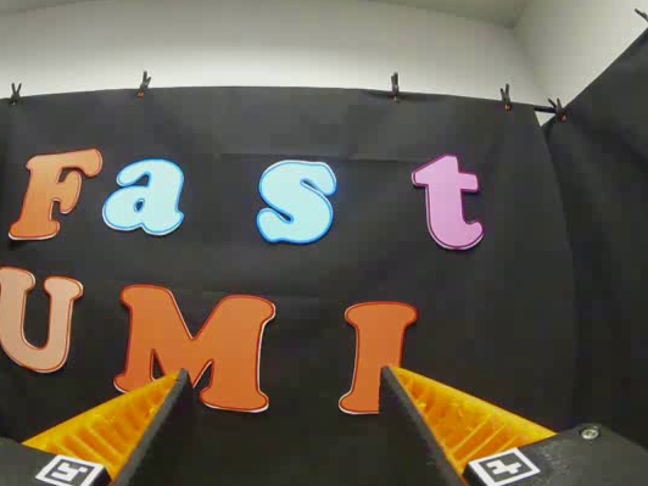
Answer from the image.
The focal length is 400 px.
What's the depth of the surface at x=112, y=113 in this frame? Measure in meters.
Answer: About 0.925 m.
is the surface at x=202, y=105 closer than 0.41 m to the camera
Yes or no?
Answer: No.
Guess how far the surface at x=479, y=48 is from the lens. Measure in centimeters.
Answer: About 188.9 cm.
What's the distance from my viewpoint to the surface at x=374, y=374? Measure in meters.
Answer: About 0.788 m.
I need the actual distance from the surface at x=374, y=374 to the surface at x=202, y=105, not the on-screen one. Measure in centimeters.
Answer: About 89.3 cm.
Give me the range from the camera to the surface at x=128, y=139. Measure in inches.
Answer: About 35.7 in.
